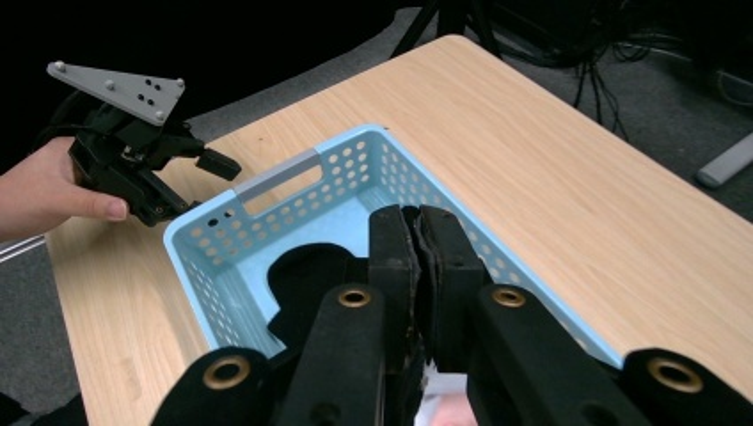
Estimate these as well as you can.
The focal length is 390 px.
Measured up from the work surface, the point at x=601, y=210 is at 0.000m.
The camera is 0.339m above the work surface.
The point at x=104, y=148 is 0.120m above the work surface.
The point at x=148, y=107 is 0.140m above the work surface.
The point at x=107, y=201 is 0.094m above the work surface.
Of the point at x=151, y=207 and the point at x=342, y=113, the point at x=342, y=113 is lower.
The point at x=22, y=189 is 0.101m above the work surface.
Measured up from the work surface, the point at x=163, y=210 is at 0.080m.
